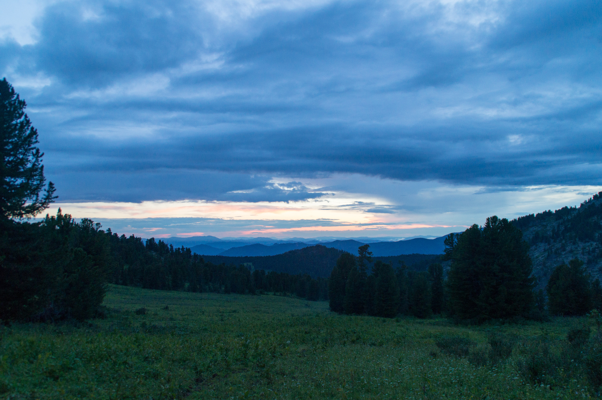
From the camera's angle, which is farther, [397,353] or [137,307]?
[137,307]

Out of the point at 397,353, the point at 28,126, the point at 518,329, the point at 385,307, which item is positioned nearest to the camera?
the point at 397,353

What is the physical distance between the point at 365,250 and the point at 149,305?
1419 inches

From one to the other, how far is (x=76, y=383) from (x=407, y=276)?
236ft

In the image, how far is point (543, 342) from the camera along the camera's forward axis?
488 inches

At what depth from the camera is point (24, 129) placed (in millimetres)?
16375

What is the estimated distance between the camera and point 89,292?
23.3 metres

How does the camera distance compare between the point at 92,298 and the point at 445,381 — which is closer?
the point at 445,381

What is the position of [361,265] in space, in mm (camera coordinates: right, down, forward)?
(10794, 11563, 54500)

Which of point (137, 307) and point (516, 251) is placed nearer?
point (516, 251)

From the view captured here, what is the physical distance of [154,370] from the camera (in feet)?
29.7

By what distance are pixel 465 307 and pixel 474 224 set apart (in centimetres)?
851

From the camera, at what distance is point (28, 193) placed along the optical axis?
15719mm

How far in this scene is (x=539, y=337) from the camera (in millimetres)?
16141

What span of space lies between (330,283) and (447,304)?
1128 inches

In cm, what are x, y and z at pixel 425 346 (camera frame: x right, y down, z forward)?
(622, 732, 1530)

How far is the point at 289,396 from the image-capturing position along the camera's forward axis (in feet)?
26.4

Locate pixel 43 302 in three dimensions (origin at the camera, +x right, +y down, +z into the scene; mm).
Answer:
(-13648, 5415, 16234)

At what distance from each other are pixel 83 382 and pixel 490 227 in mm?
33514

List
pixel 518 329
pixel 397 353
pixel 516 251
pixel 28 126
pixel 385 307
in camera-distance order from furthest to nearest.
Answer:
pixel 385 307 → pixel 516 251 → pixel 518 329 → pixel 28 126 → pixel 397 353

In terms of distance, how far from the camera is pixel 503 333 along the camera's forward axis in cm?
1997

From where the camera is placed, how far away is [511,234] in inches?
1194

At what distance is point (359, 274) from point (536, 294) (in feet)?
78.9
